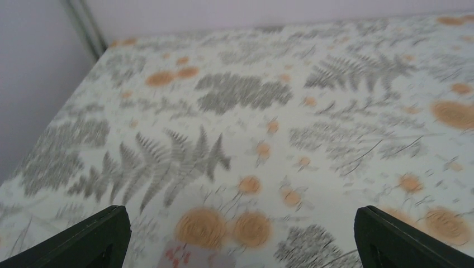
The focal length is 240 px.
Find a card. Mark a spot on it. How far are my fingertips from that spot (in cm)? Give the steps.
Where the fingertips would meet: pixel (242, 220), depth ≈ 9.5 cm
Card: pixel (183, 255), depth ≈ 17.8 cm
Ahead = object depth − fingertip depth = 17.8 − 9.5 = 8.3 cm
Right of the fingertips ≈ -4.2 cm
Down from the fingertips ≈ 5.6 cm
Total distance = √(ahead² + right² + down²) = √(8.3² + (-4.2)² + 5.6²) = 10.9 cm
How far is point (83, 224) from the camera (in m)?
0.074
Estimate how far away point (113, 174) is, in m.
0.235
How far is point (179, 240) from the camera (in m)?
0.186
